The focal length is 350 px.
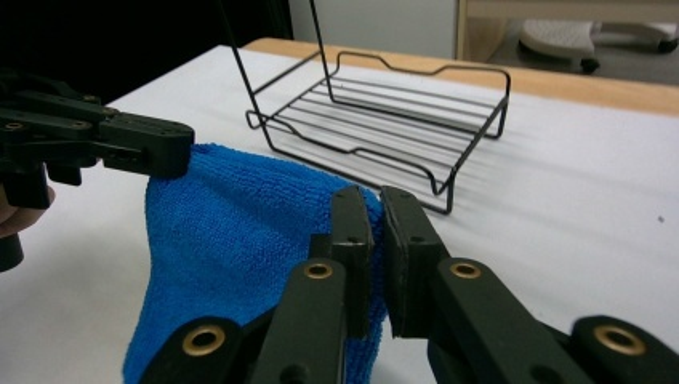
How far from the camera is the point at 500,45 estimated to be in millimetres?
1776

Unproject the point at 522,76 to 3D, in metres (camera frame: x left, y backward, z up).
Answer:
(-0.225, -0.420, 0.142)

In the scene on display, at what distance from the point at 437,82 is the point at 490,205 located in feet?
0.685

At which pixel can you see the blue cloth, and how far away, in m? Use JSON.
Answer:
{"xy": [233, 232], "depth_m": 0.155}

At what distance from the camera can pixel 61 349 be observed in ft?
0.769

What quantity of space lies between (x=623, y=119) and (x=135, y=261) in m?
0.441

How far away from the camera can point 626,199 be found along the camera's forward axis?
0.245 metres

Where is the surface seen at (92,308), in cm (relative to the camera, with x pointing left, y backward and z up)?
(18.3, -25.6, -8.6)

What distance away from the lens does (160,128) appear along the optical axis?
0.175 meters

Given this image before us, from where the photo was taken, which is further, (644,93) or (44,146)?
(644,93)

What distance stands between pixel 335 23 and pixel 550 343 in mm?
1770

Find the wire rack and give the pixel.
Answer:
(385, 120)

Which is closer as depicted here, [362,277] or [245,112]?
[362,277]

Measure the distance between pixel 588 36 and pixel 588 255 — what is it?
5.552ft

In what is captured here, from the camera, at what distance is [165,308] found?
0.534 feet

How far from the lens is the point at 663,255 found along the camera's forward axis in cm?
21.0

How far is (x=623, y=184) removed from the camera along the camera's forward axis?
0.836ft

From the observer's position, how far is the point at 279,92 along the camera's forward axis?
0.471 meters
